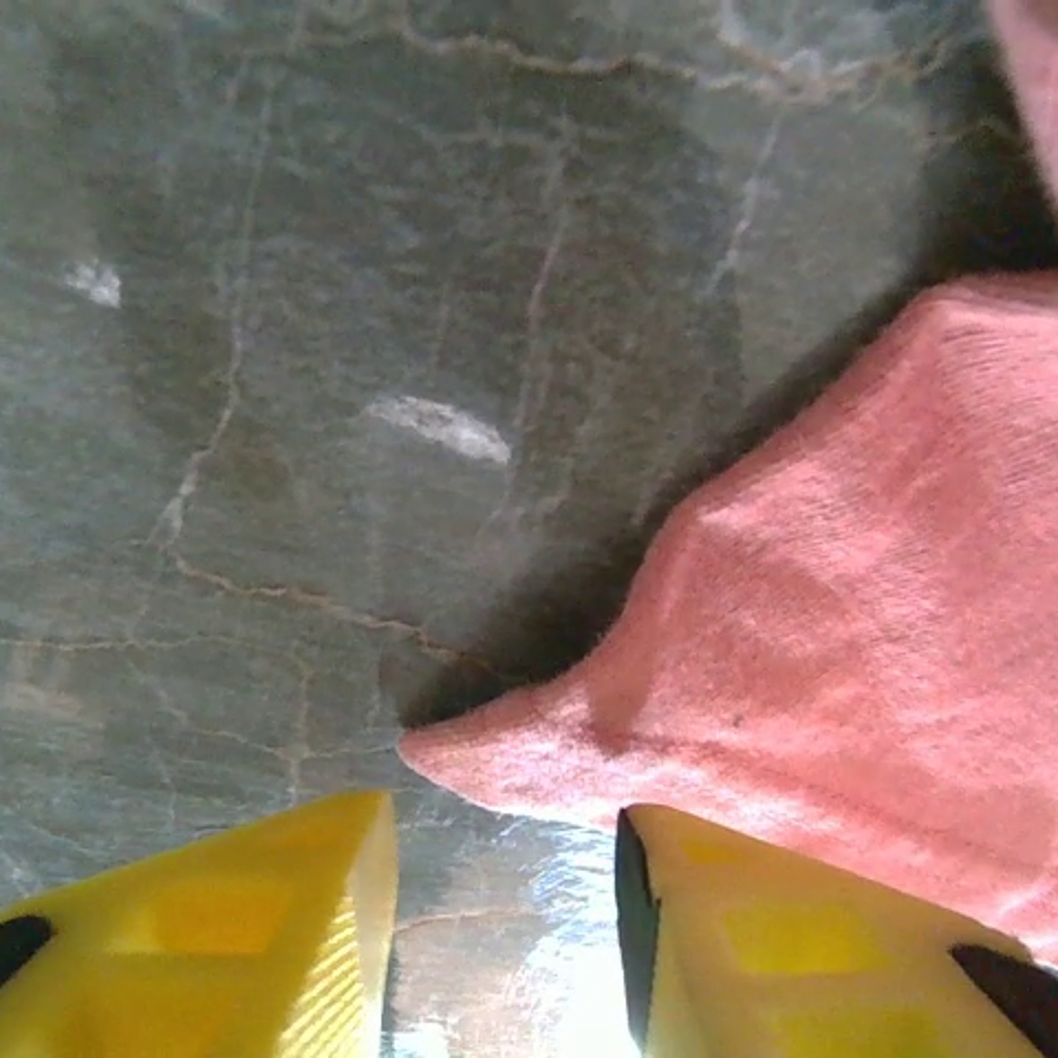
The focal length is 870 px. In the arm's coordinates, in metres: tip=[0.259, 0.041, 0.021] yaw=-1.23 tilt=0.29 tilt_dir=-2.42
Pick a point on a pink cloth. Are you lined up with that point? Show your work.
Pink cloth: pixel (909, 651)
Spot straight below the gripper: (498, 797)
Offset right in the picture: about 0.044 m
Offset up in the picture: about 0.018 m
Picture right, in the arm's axes = (cos(yaw), sin(yaw)) = (cos(-1.23), sin(-1.23)) = (0.334, -0.942)
Picture up, in the arm's axes = (-sin(yaw), cos(yaw)) = (0.942, 0.334)
Move = offset right * picture right + offset up * picture up = 0.044 * (0.334, -0.942) + 0.018 * (0.942, 0.334) = (0.032, -0.035) m
Target = tip + move = (0.259, 0.041) + (0.032, -0.035) = (0.291, 0.006) m
Length of the move = sqrt(0.032^2 + (-0.035)^2) = 0.047 m
Lined up (within 0.02 m)? 0.047 >= 0.02, so no
